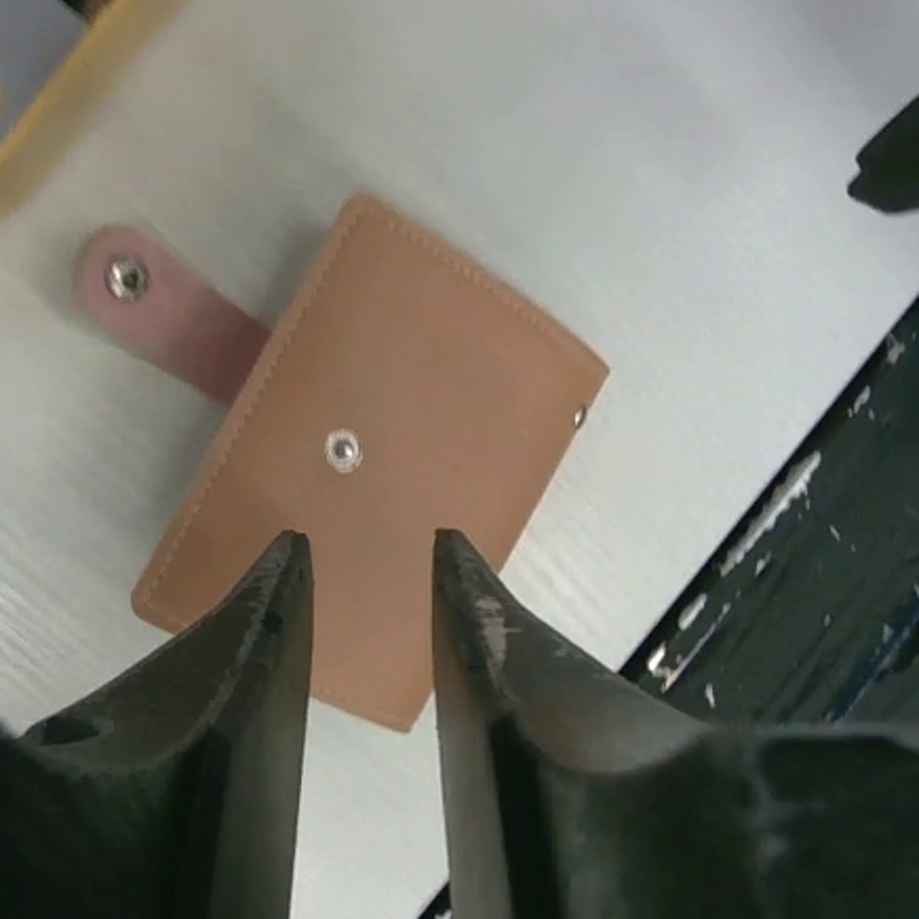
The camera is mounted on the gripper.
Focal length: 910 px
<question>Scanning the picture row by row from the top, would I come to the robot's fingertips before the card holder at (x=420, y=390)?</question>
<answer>no</answer>
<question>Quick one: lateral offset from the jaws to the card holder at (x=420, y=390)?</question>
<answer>right 11 millimetres</answer>
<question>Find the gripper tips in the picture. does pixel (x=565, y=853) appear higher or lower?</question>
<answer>lower</answer>
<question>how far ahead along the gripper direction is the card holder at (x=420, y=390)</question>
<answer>60 millimetres</answer>
